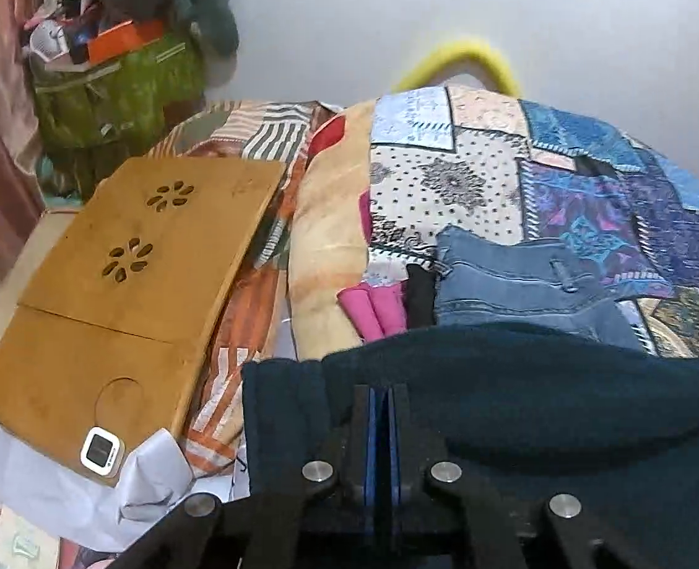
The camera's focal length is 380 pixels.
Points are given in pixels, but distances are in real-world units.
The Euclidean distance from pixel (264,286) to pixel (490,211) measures 31.9 cm.
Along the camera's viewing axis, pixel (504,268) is 36.5 cm out.
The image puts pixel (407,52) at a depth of 114.6 cm.
